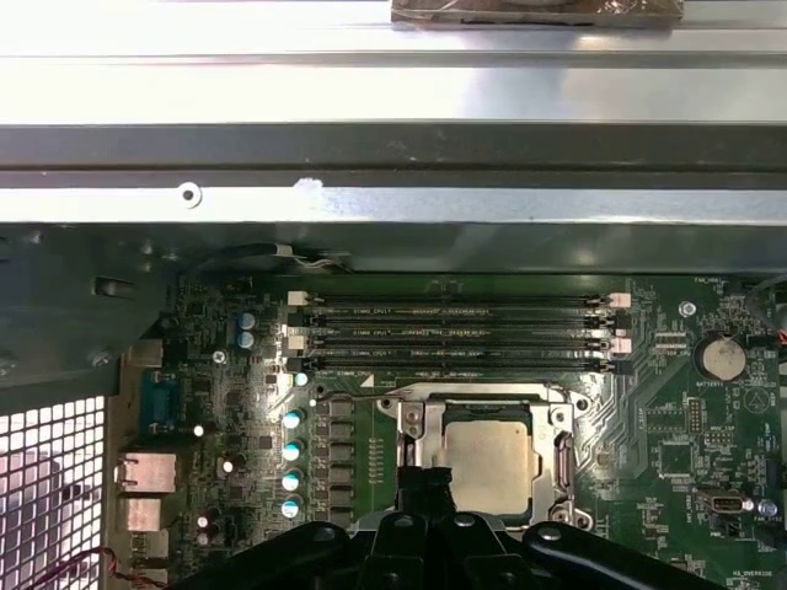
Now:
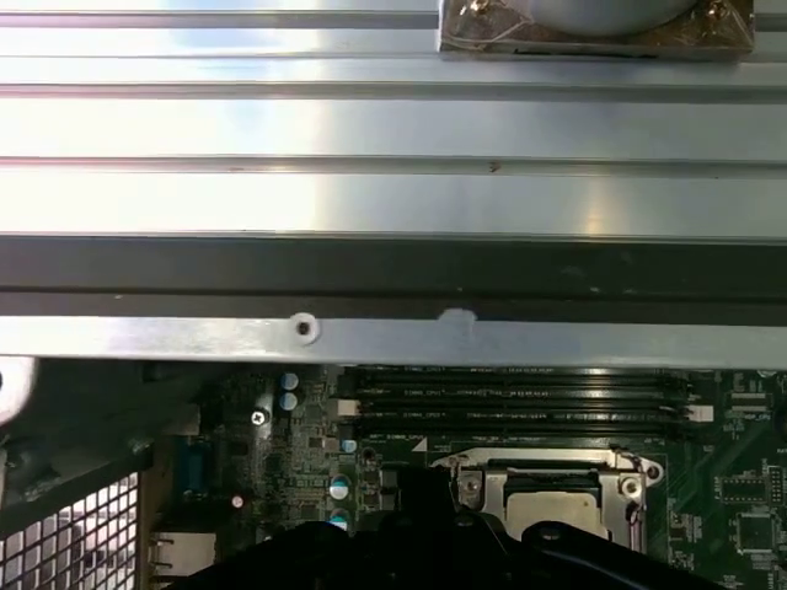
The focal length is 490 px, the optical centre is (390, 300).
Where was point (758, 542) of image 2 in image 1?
[677, 467]
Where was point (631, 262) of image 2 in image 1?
[444, 138]
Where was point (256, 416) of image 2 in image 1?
[217, 354]
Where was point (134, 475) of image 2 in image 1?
[100, 398]
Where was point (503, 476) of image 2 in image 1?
[442, 406]
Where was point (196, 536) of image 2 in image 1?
[158, 456]
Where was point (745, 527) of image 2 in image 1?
[666, 454]
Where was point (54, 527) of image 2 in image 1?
[21, 428]
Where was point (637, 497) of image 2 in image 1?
[566, 425]
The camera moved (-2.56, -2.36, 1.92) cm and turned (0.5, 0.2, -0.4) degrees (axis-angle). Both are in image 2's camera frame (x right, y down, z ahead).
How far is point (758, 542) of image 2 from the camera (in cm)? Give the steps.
In image 1: (677, 467)
Lens distortion: small
Corrected for the turn = (677, 467) rotated by (-0.5, -0.2, 0.4) degrees = (674, 473)
Shift in x = 674 − 758 = -84 px
Pixels from centre = 674 − 390 = 284 px
Depth = (focal length × move right − pixels from centre × move ahead) ÷ shift = (490 × (-2.56) − 284 × 1.92) ÷ (-84) = (-1254.4 − 545.28) ÷ (-84) = -1799.68 ÷ (-84) = 21.4 cm
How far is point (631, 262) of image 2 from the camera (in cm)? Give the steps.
In image 1: (444, 138)
Lens distortion: small
Corrected for the turn = (444, 138) rotated by (-0.5, -0.2, 0.4) degrees = (443, 143)
Shift in x = 443 − 631 = -188 px
Pixels from centre = 443 − 390 = 53 px
Depth = (focal length × move right − pixels from centre × move ahead) ÷ shift = (490 × (-2.56) − 53 × 1.92) ÷ (-188) = (-1254.4 − 101.76) ÷ (-188) = -1356.16 ÷ (-188) = 7.2 cm
